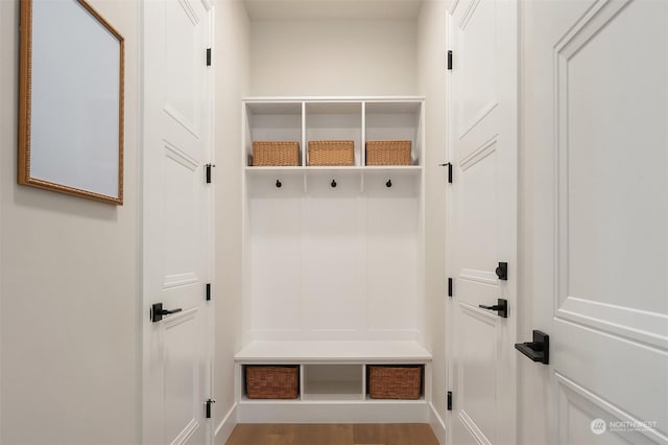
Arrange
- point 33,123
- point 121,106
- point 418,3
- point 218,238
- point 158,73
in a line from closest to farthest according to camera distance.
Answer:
point 33,123 < point 121,106 < point 158,73 < point 218,238 < point 418,3

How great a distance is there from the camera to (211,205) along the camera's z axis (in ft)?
8.41

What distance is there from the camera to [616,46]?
100 centimetres

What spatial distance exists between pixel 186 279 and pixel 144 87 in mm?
898

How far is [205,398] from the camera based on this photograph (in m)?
2.48

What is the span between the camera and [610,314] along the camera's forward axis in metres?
1.01

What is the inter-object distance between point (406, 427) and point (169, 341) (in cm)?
179

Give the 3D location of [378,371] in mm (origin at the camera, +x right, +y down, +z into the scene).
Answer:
(298, 1001, 3143)

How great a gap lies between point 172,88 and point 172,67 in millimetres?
94

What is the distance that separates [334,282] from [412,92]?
1608mm

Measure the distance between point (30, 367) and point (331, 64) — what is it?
3116 mm

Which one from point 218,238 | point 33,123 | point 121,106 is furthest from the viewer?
point 218,238

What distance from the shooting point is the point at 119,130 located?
1.50 m

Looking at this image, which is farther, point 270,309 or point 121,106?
point 270,309

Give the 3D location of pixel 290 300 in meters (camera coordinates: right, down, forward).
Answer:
(-0.34, 0.60, 3.62)

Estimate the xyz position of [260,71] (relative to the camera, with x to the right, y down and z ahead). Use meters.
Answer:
(-0.58, -1.19, 3.68)

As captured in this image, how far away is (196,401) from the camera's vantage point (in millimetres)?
2363

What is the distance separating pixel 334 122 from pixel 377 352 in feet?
5.81

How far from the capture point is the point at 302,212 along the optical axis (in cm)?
364

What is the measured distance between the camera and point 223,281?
2787mm

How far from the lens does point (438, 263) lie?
2.85m

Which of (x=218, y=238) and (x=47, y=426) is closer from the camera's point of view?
(x=47, y=426)
